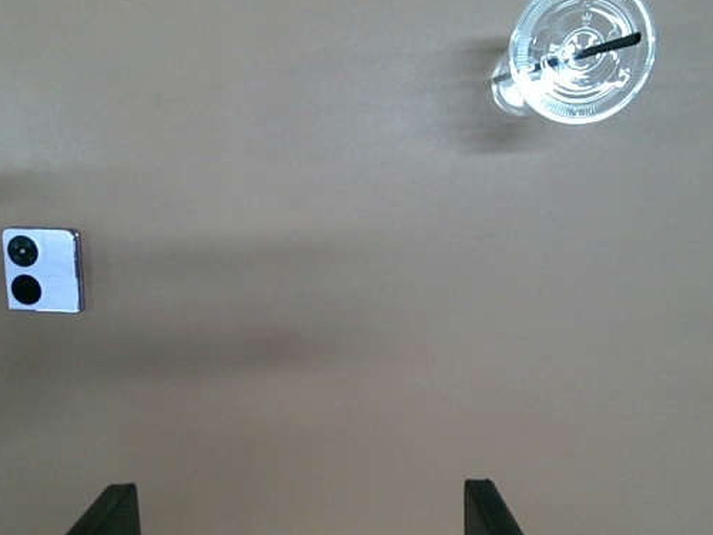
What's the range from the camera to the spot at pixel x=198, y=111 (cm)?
53.2

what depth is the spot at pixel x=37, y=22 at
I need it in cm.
52.0

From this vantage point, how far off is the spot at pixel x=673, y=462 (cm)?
58.8

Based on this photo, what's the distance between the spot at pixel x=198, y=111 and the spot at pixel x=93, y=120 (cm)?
10.5

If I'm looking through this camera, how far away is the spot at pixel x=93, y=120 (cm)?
53.4

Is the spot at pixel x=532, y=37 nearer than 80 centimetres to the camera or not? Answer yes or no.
yes

